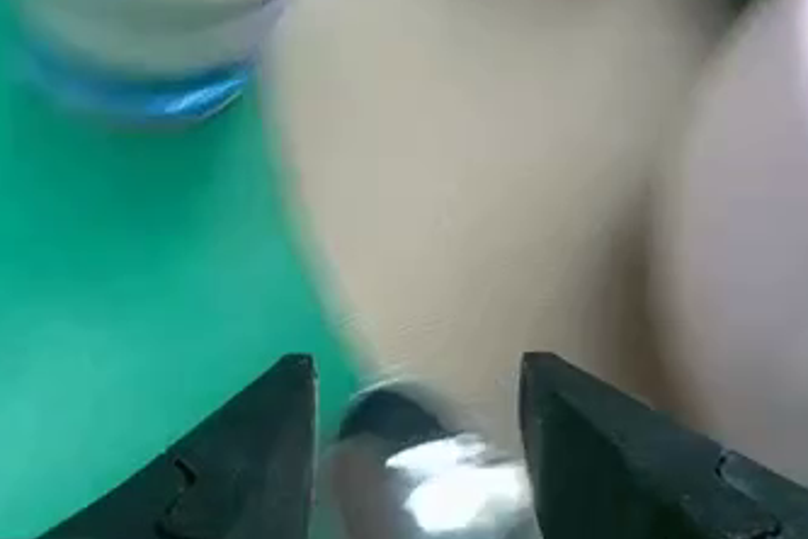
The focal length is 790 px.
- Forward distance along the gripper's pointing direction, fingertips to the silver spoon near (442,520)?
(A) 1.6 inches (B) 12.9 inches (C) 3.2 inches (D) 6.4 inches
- A
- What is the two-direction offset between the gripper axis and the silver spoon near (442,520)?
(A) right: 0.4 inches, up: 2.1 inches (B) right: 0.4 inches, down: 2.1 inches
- B
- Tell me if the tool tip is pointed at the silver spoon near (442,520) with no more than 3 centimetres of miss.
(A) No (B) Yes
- A
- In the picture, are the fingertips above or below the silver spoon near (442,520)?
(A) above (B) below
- A
